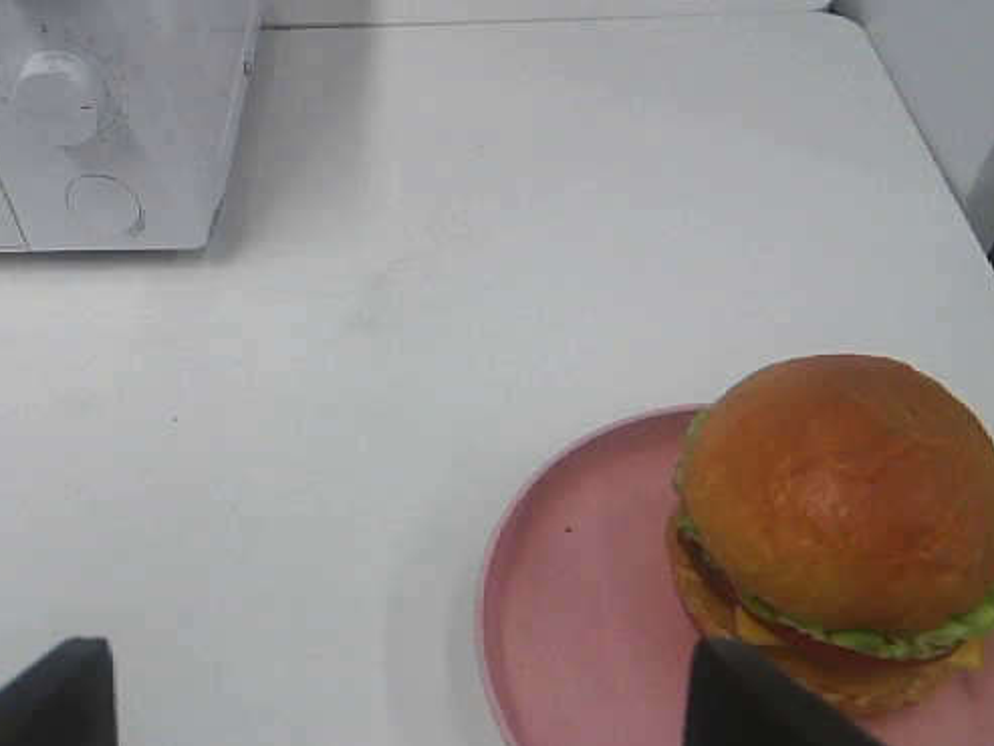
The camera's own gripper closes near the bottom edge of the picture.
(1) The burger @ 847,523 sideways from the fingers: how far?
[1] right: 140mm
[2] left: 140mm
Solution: [1] right: 140mm
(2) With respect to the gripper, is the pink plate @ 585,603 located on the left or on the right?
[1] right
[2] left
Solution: [1] right
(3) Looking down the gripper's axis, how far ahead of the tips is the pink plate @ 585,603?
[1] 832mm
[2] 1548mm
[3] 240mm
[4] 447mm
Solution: [3] 240mm
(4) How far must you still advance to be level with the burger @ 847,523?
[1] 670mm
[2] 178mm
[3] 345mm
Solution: [2] 178mm
